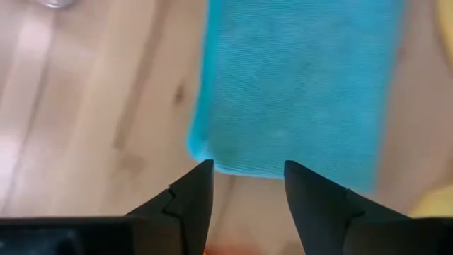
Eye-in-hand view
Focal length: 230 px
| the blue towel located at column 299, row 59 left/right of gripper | Right. |
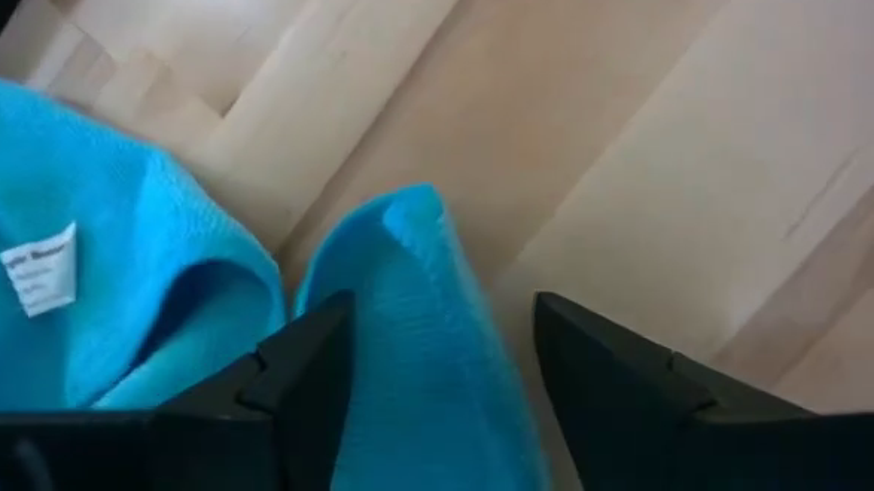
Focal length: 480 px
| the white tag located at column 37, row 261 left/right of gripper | Left. |
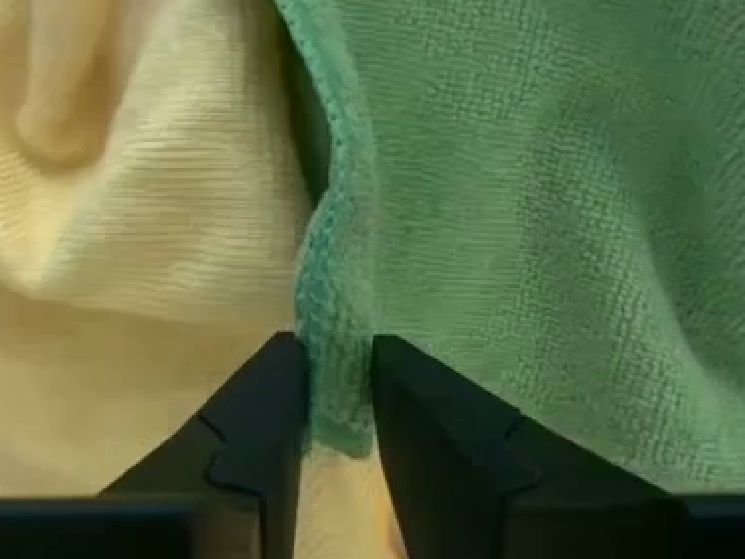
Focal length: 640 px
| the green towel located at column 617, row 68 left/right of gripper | Right. |
